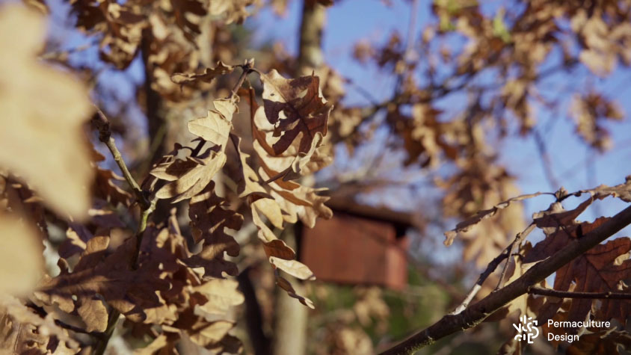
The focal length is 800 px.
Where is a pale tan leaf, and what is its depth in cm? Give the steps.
Position in the image: (194, 178)
Edge pixels: (158, 198), (225, 155)
Apparent size = √((225 - 158)² + (198 - 155)²) = 80 px
Physical size ≈ 6.0 cm
Depth = focal length · physical size / apparent size = 800 · 6.0 / 80 = 60.0 cm
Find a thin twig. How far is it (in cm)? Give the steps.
Position in the image: (116, 154)
Edge pixels: (94, 105), (145, 207)
Apparent size = √((145 - 94)² + (207 - 105)²) = 114 px
Physical size ≈ 8.7 cm
Depth = focal length · physical size / apparent size = 800 · 8.7 / 114 = 61.1 cm
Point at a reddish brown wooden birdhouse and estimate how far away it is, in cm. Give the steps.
Position in the image: (358, 247)
Edge pixels: (301, 242), (406, 249)
Apparent size = √((406 - 301)² + (249 - 242)²) = 105 px
Physical size ≈ 28.2 cm
Depth = focal length · physical size / apparent size = 800 · 28.2 / 105 = 214.9 cm
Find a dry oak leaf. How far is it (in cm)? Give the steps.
Position in the image: (107, 281)
Edge pixels: (39, 285), (167, 281)
Apparent size = √((167 - 39)² + (285 - 281)²) = 128 px
Physical size ≈ 10.5 cm
Depth = focal length · physical size / apparent size = 800 · 10.5 / 128 = 65.6 cm
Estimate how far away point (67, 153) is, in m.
0.370
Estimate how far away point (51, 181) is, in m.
0.365
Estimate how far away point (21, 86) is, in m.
0.376
